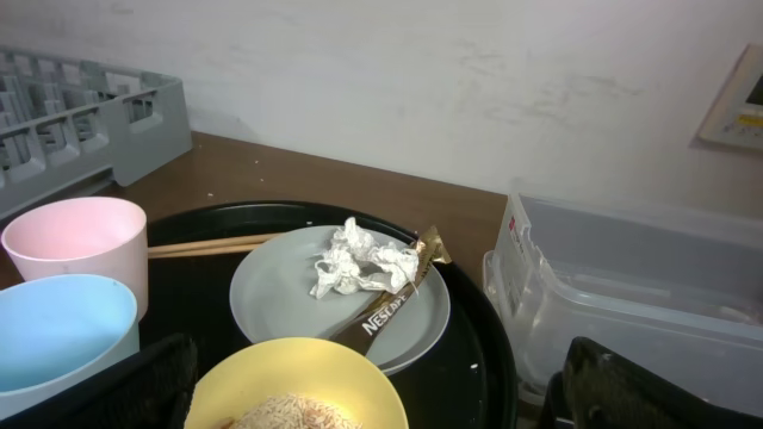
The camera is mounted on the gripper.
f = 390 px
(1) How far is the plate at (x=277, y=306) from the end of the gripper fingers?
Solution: about 25.3 centimeters
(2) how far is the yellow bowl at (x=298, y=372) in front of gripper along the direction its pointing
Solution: about 10.7 centimeters
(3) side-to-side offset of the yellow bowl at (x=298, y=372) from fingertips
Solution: left by 5.1 centimeters
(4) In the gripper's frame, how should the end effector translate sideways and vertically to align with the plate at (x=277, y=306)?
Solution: left by 8.7 centimeters, down by 13.8 centimeters
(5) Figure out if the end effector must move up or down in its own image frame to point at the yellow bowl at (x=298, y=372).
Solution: down
